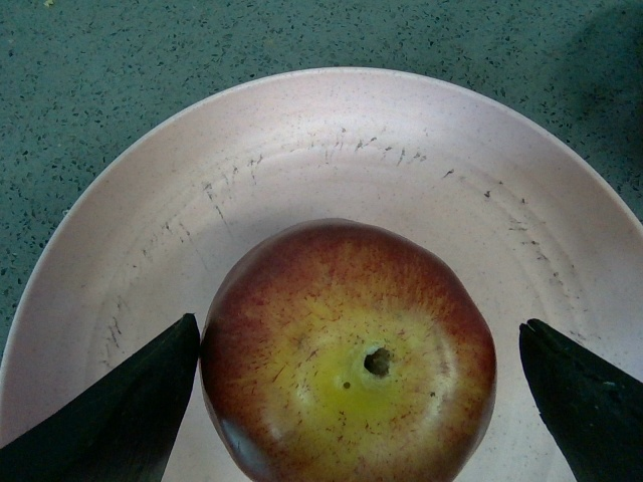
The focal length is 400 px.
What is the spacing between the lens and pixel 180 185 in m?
0.167

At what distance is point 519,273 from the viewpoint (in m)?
0.155

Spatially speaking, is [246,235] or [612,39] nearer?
[246,235]

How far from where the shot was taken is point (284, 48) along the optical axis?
0.676ft

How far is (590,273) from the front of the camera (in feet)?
0.479

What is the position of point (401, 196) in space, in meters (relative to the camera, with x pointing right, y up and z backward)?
(0.034, 0.021, -0.169)

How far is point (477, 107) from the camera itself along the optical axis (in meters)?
0.155

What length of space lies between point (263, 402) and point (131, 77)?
190mm

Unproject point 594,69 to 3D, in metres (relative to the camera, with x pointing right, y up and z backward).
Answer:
(0.133, 0.086, -0.193)

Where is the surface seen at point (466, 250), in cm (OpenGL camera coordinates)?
(5.8, -0.1, -16.0)

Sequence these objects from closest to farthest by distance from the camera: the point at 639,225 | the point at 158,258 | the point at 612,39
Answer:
the point at 639,225 < the point at 158,258 < the point at 612,39

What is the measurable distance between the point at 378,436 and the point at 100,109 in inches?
7.81

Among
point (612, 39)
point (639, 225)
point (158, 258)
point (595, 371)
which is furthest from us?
point (612, 39)

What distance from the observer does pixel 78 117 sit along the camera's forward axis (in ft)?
0.640

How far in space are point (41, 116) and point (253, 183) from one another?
0.118m

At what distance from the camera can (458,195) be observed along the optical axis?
0.166 metres

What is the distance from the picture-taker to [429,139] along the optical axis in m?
0.167

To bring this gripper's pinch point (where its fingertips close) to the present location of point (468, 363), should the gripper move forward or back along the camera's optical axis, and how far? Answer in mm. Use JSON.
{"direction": "back", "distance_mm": 18}

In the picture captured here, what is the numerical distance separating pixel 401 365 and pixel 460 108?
0.379ft

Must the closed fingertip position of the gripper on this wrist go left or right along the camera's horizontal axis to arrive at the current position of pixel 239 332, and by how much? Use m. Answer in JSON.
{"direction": "left", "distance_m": 0.026}

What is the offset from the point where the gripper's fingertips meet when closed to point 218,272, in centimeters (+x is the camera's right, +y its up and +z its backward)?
(-5.0, 1.1, -6.0)

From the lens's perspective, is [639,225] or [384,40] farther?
[384,40]

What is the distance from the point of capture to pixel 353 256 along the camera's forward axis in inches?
3.51

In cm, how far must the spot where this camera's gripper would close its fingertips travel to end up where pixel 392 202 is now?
8.1

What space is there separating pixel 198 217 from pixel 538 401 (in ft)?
0.448

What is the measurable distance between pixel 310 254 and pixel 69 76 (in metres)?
0.193

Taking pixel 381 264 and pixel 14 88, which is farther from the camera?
pixel 14 88
